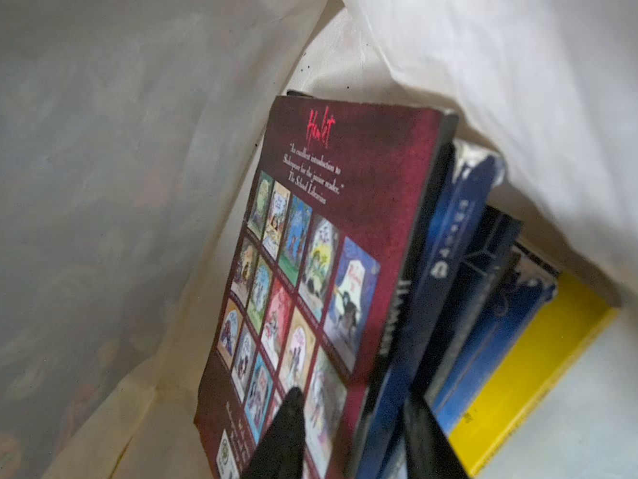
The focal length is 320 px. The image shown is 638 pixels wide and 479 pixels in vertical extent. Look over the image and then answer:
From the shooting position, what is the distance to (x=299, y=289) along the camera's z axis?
12.8 centimetres

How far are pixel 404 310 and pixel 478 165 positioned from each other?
0.124 feet

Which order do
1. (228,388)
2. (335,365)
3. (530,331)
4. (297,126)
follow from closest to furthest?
(335,365)
(530,331)
(297,126)
(228,388)

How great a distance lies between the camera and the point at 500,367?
0.432ft

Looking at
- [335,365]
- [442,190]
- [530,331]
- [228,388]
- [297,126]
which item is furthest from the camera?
[228,388]

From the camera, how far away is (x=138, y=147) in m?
0.161

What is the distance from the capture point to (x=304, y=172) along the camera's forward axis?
13.8 centimetres

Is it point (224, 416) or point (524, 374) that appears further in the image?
point (224, 416)

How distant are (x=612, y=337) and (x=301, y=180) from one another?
0.145m

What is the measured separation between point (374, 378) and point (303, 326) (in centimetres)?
4.1

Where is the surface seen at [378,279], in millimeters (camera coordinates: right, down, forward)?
(17, 10, 88)

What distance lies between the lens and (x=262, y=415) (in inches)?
5.54

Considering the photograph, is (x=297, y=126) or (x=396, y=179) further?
(x=297, y=126)

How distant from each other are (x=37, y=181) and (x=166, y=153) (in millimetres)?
56

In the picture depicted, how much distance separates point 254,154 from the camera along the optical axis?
219 mm

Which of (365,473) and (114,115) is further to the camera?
(114,115)

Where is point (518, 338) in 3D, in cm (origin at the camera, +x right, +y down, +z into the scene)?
(7.8, 3.6, 12.3)

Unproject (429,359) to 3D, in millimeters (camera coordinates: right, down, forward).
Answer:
(31, 31, 90)

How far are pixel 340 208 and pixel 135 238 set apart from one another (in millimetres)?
134

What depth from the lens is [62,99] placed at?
125 millimetres

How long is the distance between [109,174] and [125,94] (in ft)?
0.118

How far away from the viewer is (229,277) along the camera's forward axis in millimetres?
203

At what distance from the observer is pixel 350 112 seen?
0.352 ft
